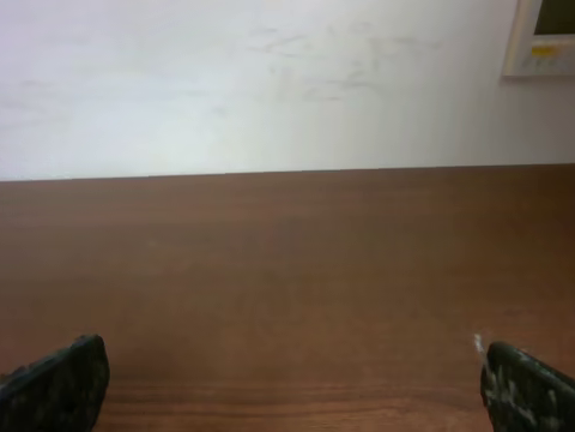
distance from camera to the point at (78, 30)? Answer: 52.5 cm
For this image, determine the depth of the point at (132, 384). Answer: 28.9 cm
Which is the closer of the two, the point at (265, 270) or the point at (399, 79)? Answer: The point at (265, 270)
If I'm looking through this camera, how far away is the point at (273, 46)? Answer: 53.7 cm
Of the point at (96, 262) and the point at (374, 311), which one is farther from the camera? Answer: The point at (96, 262)
dist the point at (374, 311) to the point at (265, 270)? Answer: 12.0 cm
Between the point at (96, 262) and the point at (132, 384), how far is it? Answer: 18.2 cm
